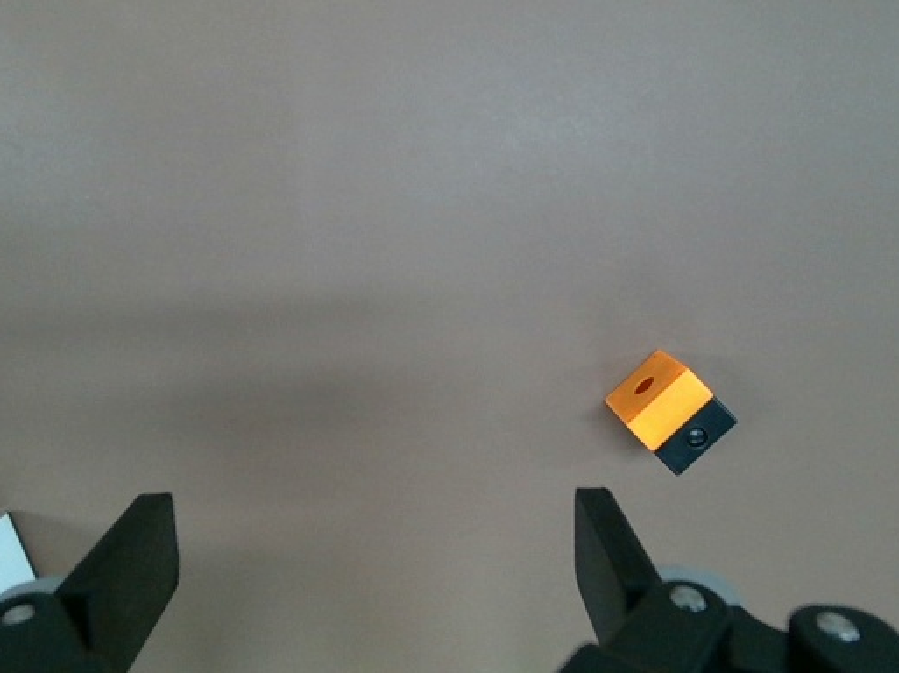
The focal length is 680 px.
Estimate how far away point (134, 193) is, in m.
0.628
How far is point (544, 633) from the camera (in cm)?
67.0
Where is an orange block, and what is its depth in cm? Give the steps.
Pixel: (659, 396)
Endpoints: (629, 426), (690, 368)
Size in the image = √((690 - 629)² + (426 - 368)²) = 84 px
Real size ≈ 7.1 cm
Distance from the camera = focal length × real size / size in the image = 680 × 7.1 / 84 = 57.5 cm
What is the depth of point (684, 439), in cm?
57.2
